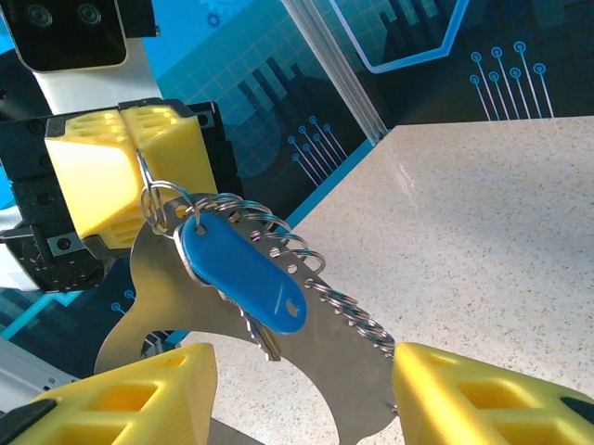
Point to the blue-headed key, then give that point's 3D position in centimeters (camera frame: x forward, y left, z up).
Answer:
(241, 273), at (11.6, 1.8, -1.5)

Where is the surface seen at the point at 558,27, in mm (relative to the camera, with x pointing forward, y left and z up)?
(473, -341, 261)

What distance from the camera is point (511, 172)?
20.85 inches

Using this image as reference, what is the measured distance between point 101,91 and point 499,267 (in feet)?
1.44

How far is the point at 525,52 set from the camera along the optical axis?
525 mm

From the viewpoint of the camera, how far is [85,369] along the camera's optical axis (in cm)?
76.1

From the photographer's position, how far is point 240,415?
505 millimetres

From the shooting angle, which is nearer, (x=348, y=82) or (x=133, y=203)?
(x=133, y=203)

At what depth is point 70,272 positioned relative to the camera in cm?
26.5

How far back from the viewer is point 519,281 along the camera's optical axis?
1.321 feet

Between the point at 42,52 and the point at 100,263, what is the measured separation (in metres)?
0.15

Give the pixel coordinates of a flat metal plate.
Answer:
(167, 278)

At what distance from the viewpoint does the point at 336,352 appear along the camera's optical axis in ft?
0.48

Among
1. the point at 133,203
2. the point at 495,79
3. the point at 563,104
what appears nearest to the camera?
the point at 133,203

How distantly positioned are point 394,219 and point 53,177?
1.753 feet

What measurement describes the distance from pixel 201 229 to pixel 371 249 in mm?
508

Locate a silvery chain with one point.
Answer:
[348,311]

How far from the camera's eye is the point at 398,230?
593 millimetres

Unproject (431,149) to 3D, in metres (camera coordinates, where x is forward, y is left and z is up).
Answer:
(0.710, -0.260, 0.150)

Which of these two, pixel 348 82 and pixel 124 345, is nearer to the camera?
pixel 124 345
